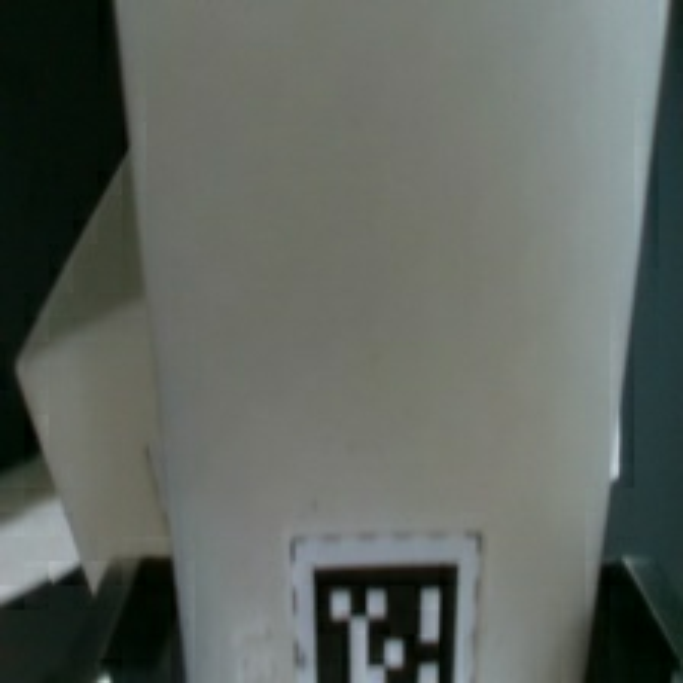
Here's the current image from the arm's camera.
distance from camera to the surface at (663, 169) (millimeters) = 253
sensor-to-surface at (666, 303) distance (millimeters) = 274
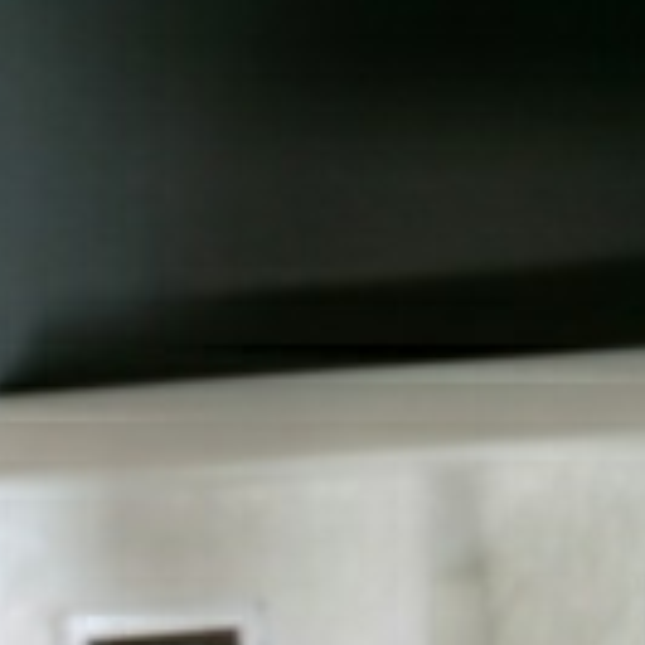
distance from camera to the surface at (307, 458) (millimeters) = 91
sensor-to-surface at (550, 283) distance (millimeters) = 97
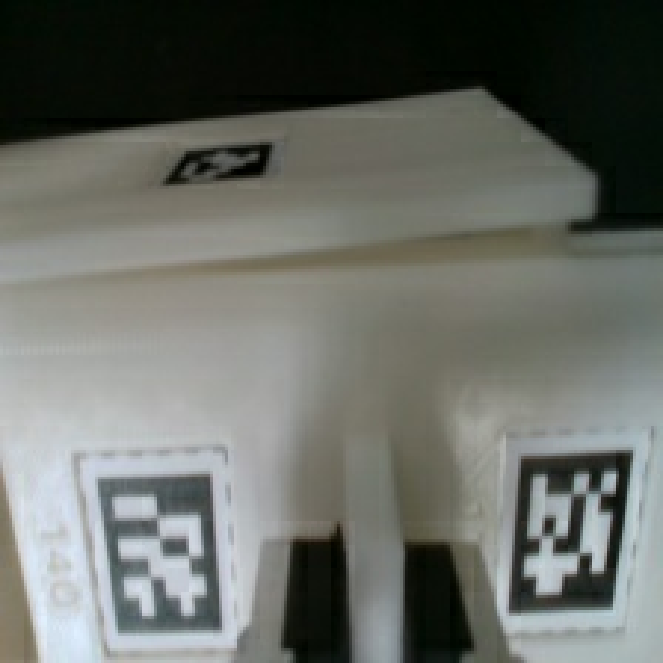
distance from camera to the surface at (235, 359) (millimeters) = 76
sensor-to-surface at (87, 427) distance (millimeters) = 78
